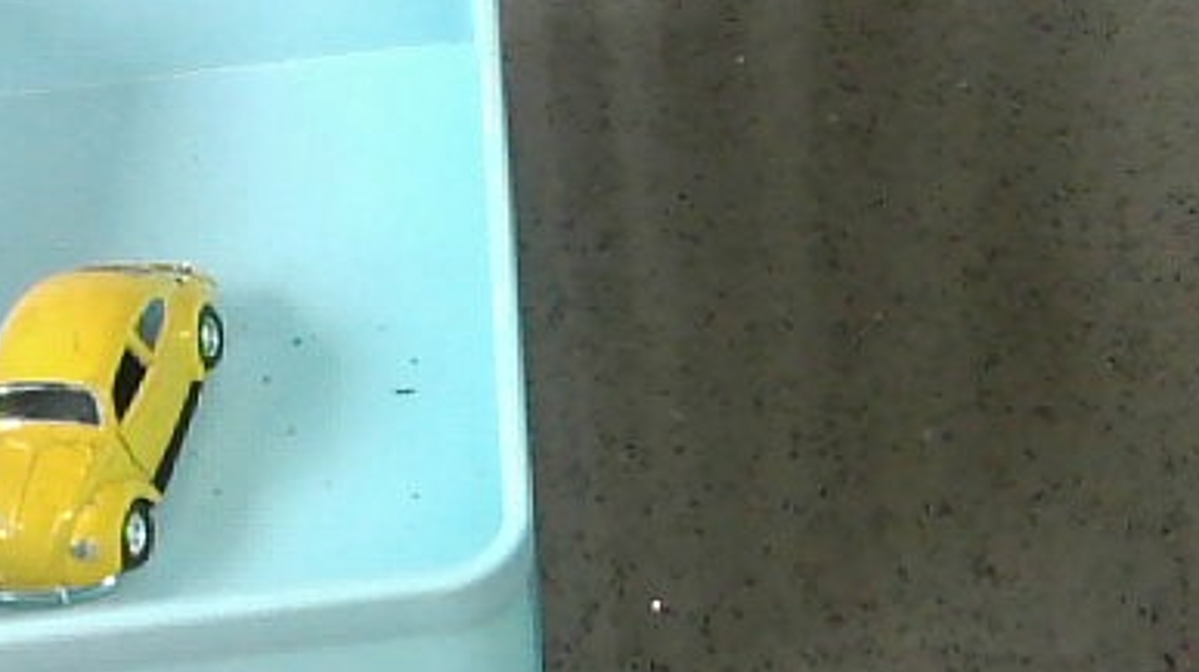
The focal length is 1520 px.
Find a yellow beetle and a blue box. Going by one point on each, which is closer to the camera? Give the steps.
Yellow beetle: at (94, 373), depth ≈ 36.9 cm
Blue box: at (10, 35), depth ≈ 49.4 cm
Compare the depths: 36.9 < 49.4
Closer: yellow beetle
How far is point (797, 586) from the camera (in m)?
0.36
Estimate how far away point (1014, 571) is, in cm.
36.2
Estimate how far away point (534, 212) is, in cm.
45.9
